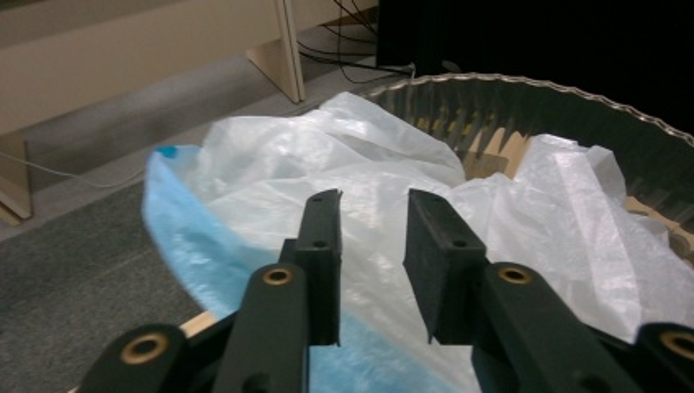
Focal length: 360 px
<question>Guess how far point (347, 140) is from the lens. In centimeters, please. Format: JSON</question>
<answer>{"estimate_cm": 17.3}</answer>
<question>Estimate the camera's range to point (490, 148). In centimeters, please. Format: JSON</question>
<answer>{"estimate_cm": 21.7}</answer>
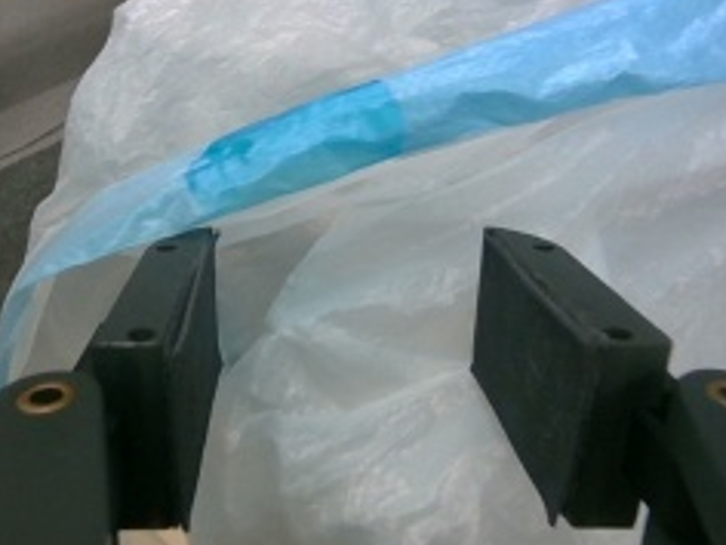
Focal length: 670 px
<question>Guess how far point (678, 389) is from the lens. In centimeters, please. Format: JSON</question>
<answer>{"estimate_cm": 7.1}</answer>
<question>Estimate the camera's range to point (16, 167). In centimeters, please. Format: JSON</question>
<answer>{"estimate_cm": 140.5}</answer>
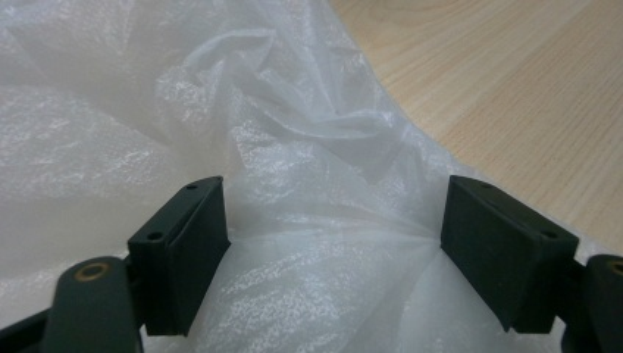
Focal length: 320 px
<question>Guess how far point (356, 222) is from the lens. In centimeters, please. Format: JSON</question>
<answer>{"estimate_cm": 9.4}</answer>
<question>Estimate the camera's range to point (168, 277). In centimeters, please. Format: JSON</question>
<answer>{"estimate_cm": 6.5}</answer>
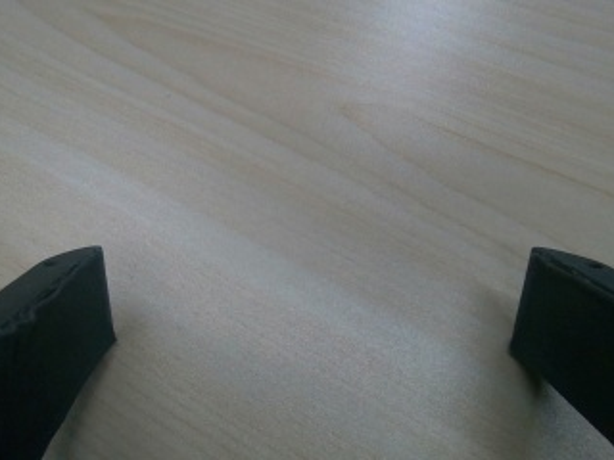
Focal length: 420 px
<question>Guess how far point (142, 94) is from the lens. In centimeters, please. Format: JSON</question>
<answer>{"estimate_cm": 12.8}</answer>
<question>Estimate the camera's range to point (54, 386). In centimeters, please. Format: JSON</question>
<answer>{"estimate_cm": 6.3}</answer>
